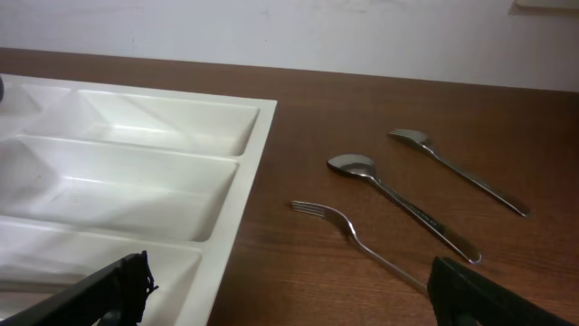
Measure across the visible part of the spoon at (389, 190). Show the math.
True size ≈ 17.7 cm
Edge pixels: (339, 156), (478, 250)
Apparent size = √((478 − 339)² + (250 − 156)²) = 168 px
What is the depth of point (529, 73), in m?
0.553
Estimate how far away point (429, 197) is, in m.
0.330
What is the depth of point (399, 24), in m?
0.525
